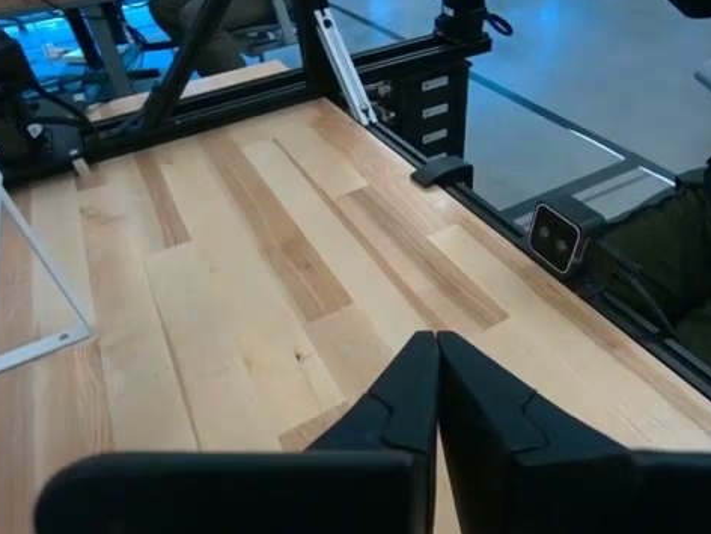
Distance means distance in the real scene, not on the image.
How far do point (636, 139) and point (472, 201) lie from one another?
2180mm

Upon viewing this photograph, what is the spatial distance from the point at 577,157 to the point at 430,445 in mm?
2382

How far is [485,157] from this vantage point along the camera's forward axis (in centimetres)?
224.4

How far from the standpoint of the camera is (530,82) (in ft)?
9.317

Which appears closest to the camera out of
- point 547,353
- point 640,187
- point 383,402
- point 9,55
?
point 383,402

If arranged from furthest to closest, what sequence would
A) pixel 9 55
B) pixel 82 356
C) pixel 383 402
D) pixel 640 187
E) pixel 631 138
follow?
pixel 631 138 > pixel 640 187 > pixel 9 55 > pixel 82 356 > pixel 383 402

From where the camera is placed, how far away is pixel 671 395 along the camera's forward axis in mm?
292

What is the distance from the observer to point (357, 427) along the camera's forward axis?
6.4 centimetres

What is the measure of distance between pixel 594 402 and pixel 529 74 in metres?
3.054

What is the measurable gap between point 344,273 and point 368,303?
43 millimetres

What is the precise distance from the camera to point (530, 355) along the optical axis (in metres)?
0.331

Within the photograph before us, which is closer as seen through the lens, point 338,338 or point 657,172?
point 338,338

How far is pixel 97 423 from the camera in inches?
13.28

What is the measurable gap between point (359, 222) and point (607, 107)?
255.5 cm

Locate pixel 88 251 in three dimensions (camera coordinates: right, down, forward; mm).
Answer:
(-258, -15, 492)

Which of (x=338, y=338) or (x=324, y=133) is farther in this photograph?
(x=324, y=133)

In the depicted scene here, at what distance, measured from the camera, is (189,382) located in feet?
1.158

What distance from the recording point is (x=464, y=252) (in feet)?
1.380

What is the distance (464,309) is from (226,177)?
336 millimetres

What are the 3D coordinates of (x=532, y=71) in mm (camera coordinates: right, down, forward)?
(1102, -1213, 2956)

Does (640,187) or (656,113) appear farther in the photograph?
(656,113)

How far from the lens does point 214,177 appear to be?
0.577m

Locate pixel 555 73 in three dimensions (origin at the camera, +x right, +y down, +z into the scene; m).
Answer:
(1.223, -1.185, 2.897)
